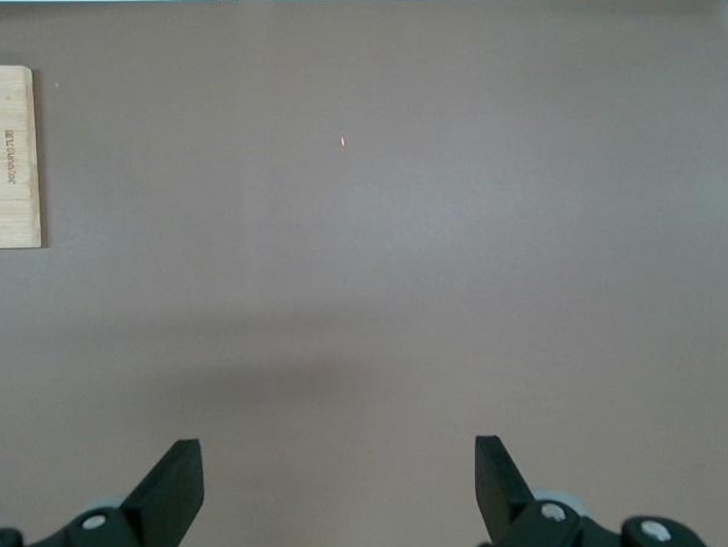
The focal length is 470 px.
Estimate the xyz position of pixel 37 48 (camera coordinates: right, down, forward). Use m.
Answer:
(-0.437, -0.301, 0.624)

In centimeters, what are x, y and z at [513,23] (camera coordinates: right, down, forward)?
(20.4, -34.1, 62.7)

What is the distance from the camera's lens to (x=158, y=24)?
0.624 m

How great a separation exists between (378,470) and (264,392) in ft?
0.630

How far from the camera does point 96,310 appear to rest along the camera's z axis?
2.084ft

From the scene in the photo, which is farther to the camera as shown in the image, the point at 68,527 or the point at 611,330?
the point at 611,330

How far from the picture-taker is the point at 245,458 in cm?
64.1

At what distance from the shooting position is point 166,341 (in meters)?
0.637

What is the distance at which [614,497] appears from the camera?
646 millimetres

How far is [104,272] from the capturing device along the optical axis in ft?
2.079

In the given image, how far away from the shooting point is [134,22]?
2.047 ft

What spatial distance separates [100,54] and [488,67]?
52.5 cm

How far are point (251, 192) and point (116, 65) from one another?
24.8cm

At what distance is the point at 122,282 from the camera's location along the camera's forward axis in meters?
0.634

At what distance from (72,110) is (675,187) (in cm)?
83.3

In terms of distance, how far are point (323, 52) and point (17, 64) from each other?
41.0cm

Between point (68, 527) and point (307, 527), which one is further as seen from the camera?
point (307, 527)

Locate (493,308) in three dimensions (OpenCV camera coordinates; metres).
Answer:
(0.179, 0.049, 0.639)

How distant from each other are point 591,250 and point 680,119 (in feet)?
0.716

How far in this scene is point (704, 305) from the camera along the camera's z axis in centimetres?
64.0
